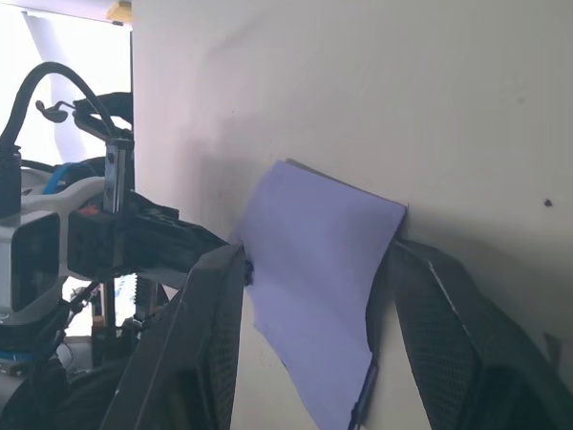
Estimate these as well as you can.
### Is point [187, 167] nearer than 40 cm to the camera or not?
yes

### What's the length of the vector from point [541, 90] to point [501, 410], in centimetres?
5.8 cm

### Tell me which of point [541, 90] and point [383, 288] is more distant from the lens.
point [383, 288]

